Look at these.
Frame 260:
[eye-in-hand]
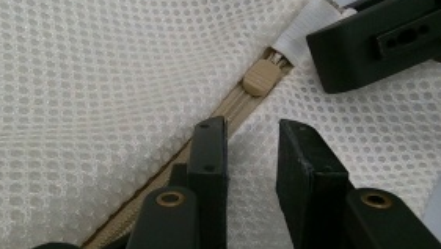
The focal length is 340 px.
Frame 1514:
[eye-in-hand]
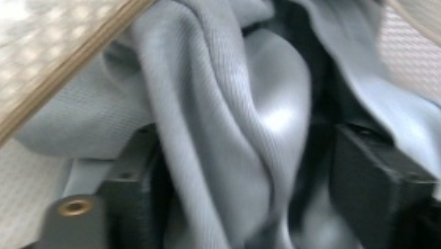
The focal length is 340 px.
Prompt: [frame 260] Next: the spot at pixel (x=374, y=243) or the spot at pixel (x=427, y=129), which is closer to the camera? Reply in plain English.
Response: Of the spot at pixel (x=374, y=243) and the spot at pixel (x=427, y=129), nearest the camera position is the spot at pixel (x=374, y=243).

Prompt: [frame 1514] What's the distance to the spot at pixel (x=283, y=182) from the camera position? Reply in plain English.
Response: Judging by eye, the spot at pixel (x=283, y=182) is 8.7 cm from the camera.

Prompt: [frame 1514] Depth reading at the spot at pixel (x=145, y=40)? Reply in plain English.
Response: The spot at pixel (x=145, y=40) has a depth from the camera of 8.4 cm.

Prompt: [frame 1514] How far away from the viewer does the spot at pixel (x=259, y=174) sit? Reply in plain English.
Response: The scene depth at the spot at pixel (x=259, y=174) is 8.7 cm.

